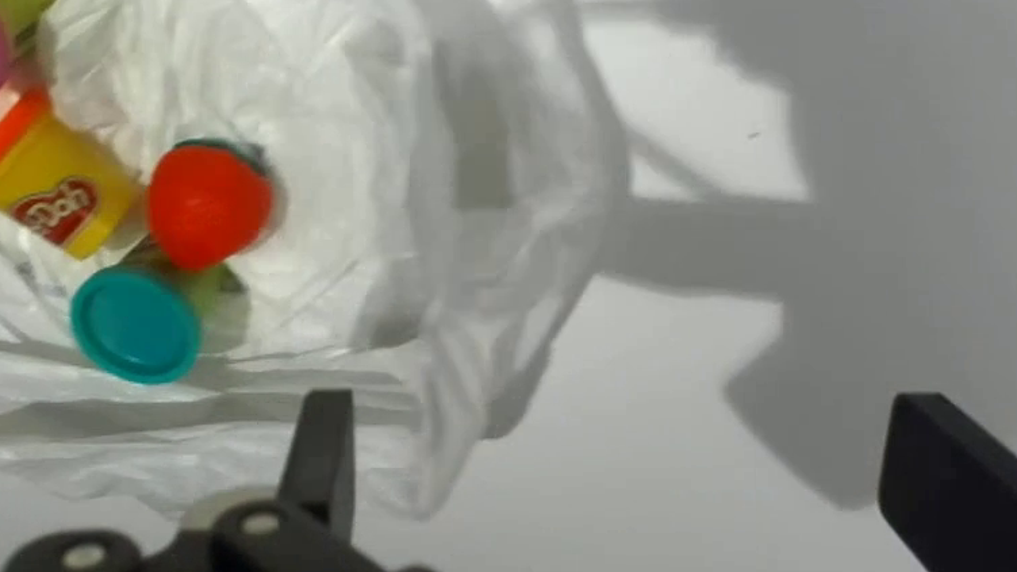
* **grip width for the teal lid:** 52mm.
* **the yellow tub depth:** 371mm.
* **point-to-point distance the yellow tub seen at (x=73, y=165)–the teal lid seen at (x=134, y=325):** 64mm.
